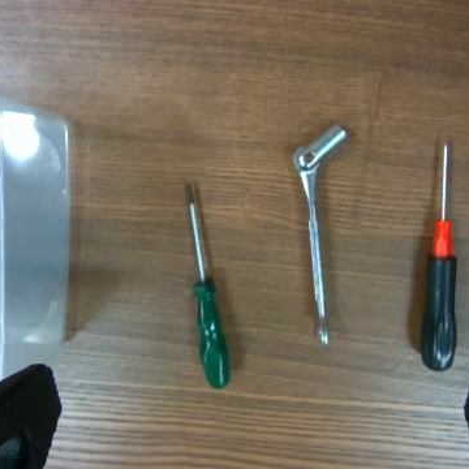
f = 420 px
Operator: Which of right or left would make the claim 'the red-and-black screwdriver at x=439, y=332 isn't on the gripper's ___' the truth, judging by the camera view?
Robot: left
Operator: Trimming the picture strip by strip from its bottom, does the green screwdriver at x=213, y=344 survive longer than the small metal socket wrench at x=309, y=156?
Robot: no
Operator: Slicing the image top to bottom at a point between the green screwdriver at x=213, y=344 and the small metal socket wrench at x=309, y=156, would the green screwdriver at x=213, y=344 be in the left or right half?
Robot: left
Operator: If the robot pushed the small metal socket wrench at x=309, y=156 sideways toward the red-and-black screwdriver at x=439, y=332, would it push to the left or right, as seen by the camera?
Robot: right
Operator: In image coordinates where y increases downward, which object has the smaller y value: the red-and-black screwdriver at x=439, y=332 or the small metal socket wrench at x=309, y=156?
Robot: the small metal socket wrench
